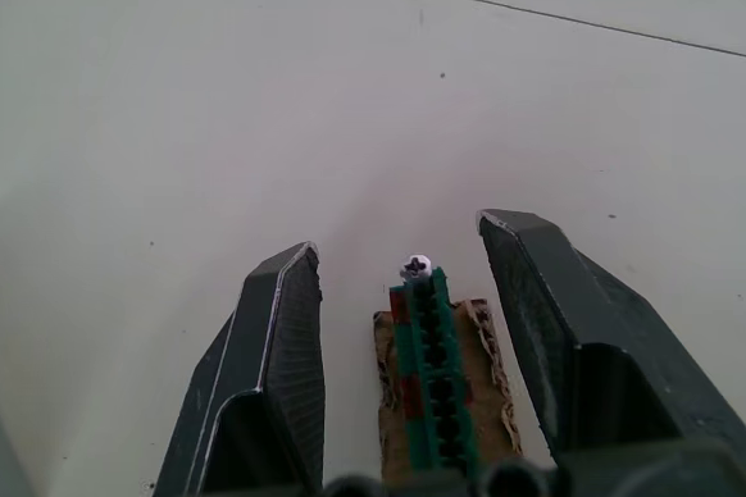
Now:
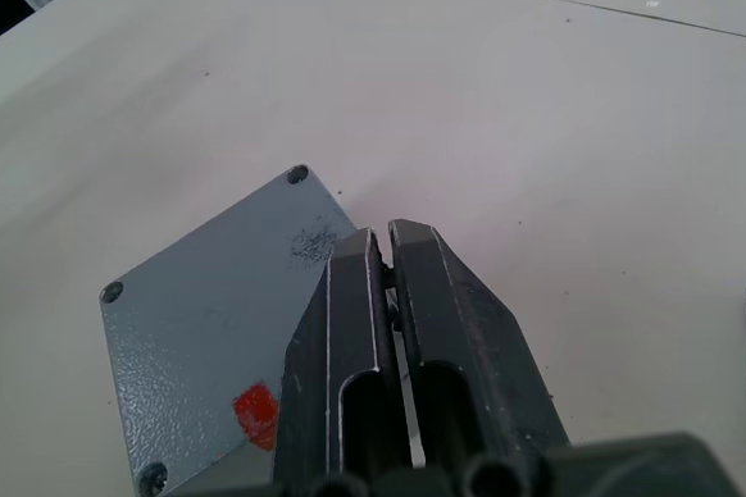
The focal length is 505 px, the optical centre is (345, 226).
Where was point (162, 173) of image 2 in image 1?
out of view
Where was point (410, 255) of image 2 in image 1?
on the gripper
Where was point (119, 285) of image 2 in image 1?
out of view
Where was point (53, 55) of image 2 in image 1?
out of view
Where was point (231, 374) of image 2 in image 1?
out of view
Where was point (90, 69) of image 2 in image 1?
out of view
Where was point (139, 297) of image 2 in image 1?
out of view
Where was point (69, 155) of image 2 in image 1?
out of view
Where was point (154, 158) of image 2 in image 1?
out of view
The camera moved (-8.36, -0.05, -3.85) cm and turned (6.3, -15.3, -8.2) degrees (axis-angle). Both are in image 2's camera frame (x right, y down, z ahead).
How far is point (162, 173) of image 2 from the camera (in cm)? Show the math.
Same point in image 1: out of view, so can't triangulate
Estimated depth ≈ 26.2 cm
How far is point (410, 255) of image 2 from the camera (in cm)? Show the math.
Same point in image 1: it moves with the camera, so can't triangulate
Estimated depth ≈ 9.0 cm
